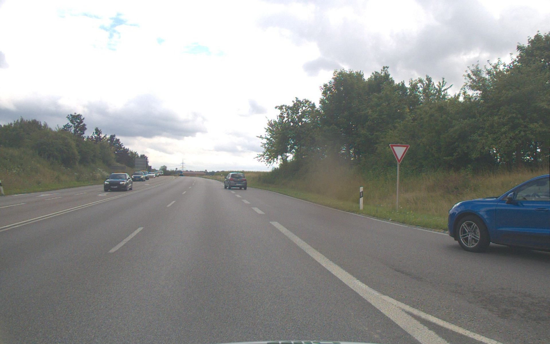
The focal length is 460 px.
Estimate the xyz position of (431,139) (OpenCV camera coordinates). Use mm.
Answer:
(9379, -1762, 28545)

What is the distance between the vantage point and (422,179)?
88.1ft

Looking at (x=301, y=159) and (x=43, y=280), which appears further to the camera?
(x=301, y=159)

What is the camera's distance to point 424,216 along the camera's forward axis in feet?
57.9

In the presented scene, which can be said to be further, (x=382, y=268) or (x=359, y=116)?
(x=359, y=116)

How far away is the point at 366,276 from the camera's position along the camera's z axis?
6898 mm

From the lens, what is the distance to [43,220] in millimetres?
14989

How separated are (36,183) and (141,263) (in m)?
42.7

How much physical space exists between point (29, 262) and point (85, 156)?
6892 centimetres

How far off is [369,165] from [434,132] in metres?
7.03

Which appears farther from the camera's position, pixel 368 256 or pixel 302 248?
pixel 302 248

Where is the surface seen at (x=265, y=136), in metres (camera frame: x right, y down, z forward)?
(-1.81, -4.06, 60.38)

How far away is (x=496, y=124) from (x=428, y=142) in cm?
391

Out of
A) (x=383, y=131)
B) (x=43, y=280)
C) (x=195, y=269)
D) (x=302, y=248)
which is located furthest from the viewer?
(x=383, y=131)

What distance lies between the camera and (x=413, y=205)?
22020 mm

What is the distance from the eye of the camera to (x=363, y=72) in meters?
49.8

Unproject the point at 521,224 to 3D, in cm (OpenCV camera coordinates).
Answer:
(455, 100, 871)

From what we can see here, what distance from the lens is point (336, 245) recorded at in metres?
9.85

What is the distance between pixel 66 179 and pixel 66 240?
161 ft

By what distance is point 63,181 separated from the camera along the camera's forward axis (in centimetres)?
5212

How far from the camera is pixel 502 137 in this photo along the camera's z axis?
23726 mm

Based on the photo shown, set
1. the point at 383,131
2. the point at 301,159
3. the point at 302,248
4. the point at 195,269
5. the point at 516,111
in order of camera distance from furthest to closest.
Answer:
the point at 301,159 > the point at 383,131 > the point at 516,111 > the point at 302,248 > the point at 195,269

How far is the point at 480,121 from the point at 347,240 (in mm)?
17756
